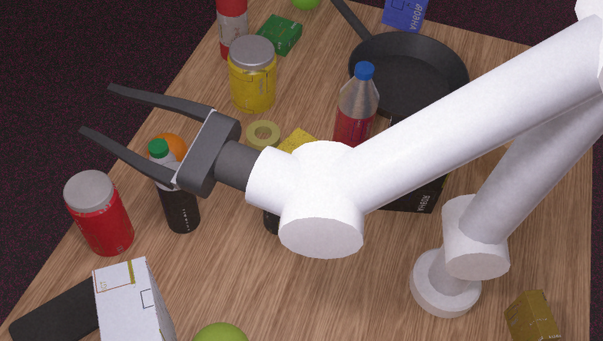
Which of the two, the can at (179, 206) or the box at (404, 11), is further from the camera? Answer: The box.
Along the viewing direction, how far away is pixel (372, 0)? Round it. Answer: 93 inches.
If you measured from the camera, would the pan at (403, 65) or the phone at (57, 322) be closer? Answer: The phone.
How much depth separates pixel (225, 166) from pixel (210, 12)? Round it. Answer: 69 inches.
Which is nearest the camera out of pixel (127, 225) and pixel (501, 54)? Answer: Pixel (127, 225).
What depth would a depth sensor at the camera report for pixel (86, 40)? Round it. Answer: 84 inches.
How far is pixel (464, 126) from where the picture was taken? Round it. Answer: 17 inches.
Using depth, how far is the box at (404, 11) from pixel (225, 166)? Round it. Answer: 31 inches.
